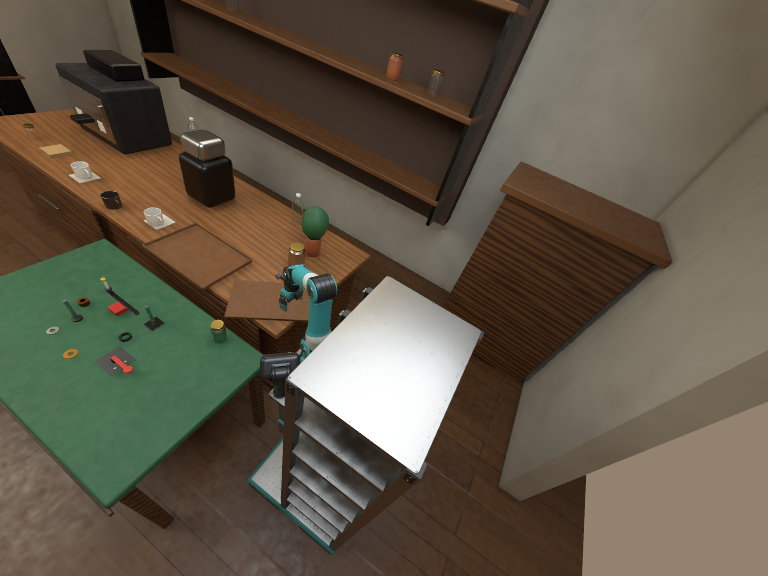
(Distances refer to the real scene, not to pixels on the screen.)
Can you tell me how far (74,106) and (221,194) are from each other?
155.2 cm

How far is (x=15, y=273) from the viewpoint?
65.40 inches

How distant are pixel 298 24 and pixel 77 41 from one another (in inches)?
138.08

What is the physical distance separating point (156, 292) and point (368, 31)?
8.295ft

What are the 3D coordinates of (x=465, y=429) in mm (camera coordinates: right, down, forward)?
(676, 1174, 2565)

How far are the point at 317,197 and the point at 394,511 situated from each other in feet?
11.203

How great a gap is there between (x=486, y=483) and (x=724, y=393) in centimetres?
163.3

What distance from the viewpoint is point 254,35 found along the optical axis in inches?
119.32

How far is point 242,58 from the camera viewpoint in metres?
3.236

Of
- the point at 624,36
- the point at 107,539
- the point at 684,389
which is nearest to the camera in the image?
the point at 684,389

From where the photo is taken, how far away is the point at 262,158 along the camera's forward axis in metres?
4.115

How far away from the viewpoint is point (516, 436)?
251.5 cm

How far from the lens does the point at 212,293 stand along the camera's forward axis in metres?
1.920

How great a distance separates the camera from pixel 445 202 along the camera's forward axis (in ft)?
9.326

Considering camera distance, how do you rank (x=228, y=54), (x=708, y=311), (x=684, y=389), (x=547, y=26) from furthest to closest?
(x=228, y=54) → (x=547, y=26) → (x=708, y=311) → (x=684, y=389)

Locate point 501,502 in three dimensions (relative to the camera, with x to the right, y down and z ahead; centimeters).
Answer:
(85.2, 155.6, 224.2)

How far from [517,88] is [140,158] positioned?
3166mm

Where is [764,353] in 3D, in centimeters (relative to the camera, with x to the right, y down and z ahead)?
(130.0, 22.4, 105.6)

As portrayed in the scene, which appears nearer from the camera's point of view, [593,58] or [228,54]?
[593,58]

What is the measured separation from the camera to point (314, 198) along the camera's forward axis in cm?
402.7

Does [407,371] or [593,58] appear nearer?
[407,371]

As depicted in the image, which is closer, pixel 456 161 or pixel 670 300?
pixel 670 300

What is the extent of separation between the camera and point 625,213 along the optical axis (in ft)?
7.332
